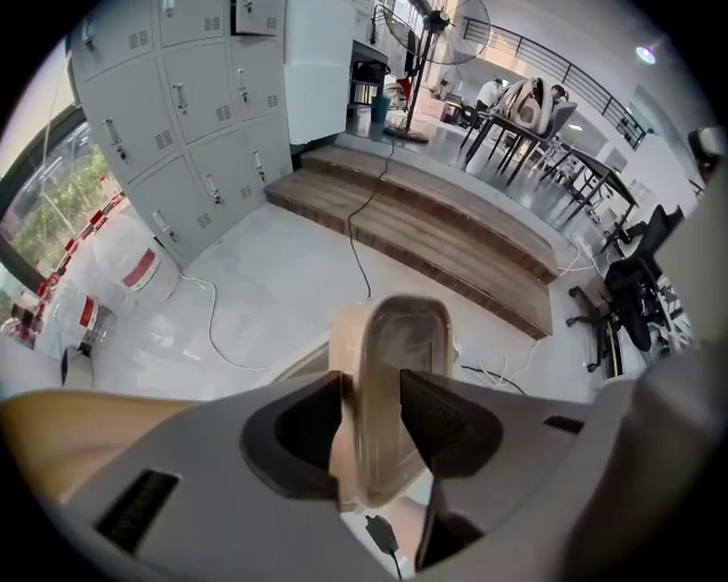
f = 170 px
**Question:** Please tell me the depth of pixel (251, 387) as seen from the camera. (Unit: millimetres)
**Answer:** Seen from the camera, pixel (251, 387) lies at a depth of 485 millimetres.

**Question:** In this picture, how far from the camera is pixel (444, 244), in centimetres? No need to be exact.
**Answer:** Relative to the camera, pixel (444, 244) sits at a depth of 79 centimetres.

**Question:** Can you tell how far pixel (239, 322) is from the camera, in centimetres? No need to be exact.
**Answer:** In camera coordinates, pixel (239, 322) has a depth of 60 centimetres.

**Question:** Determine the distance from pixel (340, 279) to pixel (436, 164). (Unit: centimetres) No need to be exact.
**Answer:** Going straight from pixel (340, 279) to pixel (436, 164) covers 99 centimetres.

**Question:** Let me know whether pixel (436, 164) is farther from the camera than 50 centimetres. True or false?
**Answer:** True.

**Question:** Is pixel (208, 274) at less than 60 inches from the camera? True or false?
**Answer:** True.

